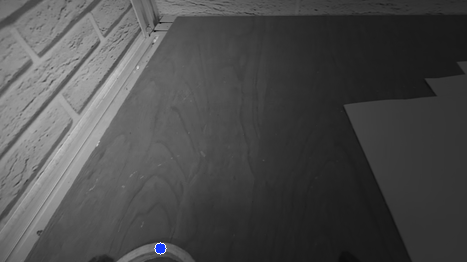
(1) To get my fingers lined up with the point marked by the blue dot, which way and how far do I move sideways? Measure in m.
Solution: left by 0.052 m
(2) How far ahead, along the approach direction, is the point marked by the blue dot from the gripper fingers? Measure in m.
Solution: 0.071 m
